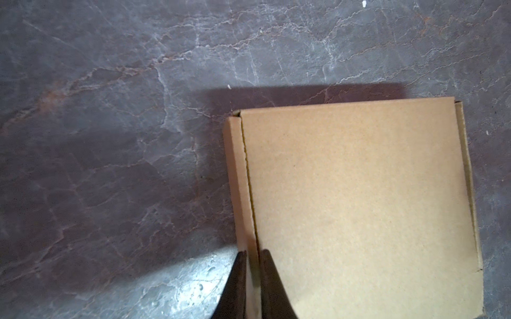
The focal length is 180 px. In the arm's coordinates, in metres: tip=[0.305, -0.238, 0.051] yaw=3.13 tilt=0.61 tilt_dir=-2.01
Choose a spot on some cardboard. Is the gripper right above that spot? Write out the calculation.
Cardboard: at (350, 178)
Spot straight below the gripper: (235, 235)
Offset right in the picture ≈ 0.069 m
Offset up in the picture ≈ 0.040 m
Picture right, in the arm's axes = (cos(yaw), sin(yaw)) = (cos(3.13), sin(3.13)) = (-1.000, 0.012)
Picture up, in the arm's axes = (-sin(yaw), cos(yaw)) = (-0.012, -1.000)
Move = offset right × picture right + offset up × picture up = 0.069 × (-1.000, 0.012) + 0.040 × (-0.012, -1.000) = (-0.069, -0.039) m
Goal = tip + move = (0.305, -0.238) + (-0.069, -0.039) = (0.236, -0.277) m
Distance to move = √((-0.069)² + (-0.039)²) = 0.079 m
Lined up (within 0.02 m)? 0.079 ≥ 0.02, so no
